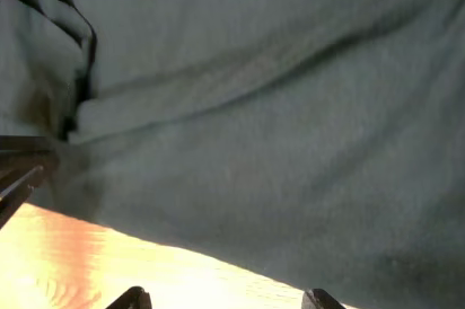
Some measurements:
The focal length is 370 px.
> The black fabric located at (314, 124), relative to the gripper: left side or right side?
right
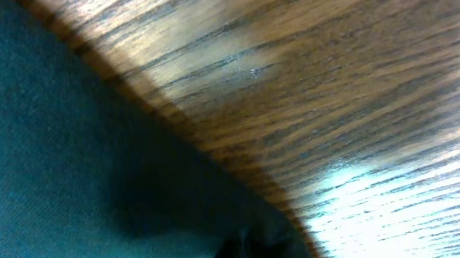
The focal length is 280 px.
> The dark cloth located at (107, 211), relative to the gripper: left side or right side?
left
